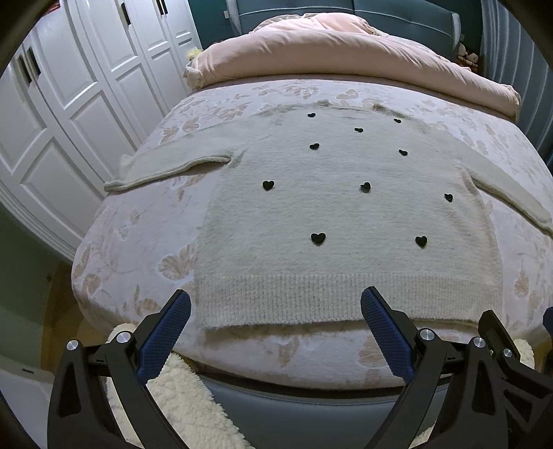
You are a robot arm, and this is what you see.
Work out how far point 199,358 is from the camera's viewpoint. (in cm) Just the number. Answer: 24.2
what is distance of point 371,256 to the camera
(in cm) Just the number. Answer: 26.2
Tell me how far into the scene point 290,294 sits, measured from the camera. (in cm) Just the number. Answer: 25.2
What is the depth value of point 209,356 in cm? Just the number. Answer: 24.1
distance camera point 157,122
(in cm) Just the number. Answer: 122.6
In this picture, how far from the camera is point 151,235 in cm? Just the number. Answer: 34.6
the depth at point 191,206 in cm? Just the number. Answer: 36.9
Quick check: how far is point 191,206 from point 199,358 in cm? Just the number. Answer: 26.0
